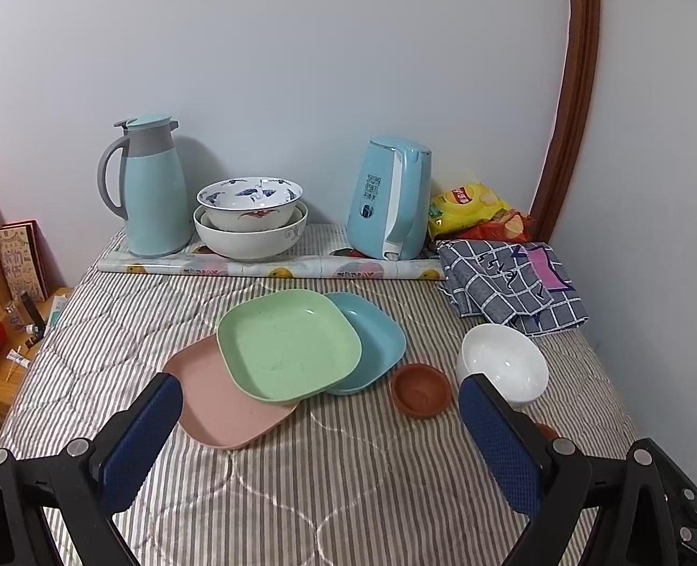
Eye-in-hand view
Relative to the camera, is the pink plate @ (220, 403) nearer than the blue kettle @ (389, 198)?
yep
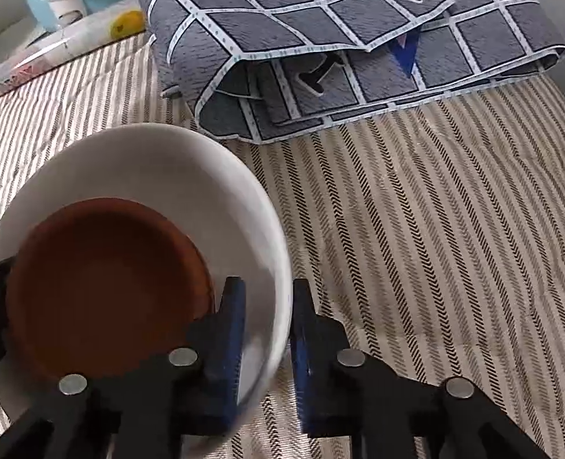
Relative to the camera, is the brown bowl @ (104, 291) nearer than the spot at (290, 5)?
yep
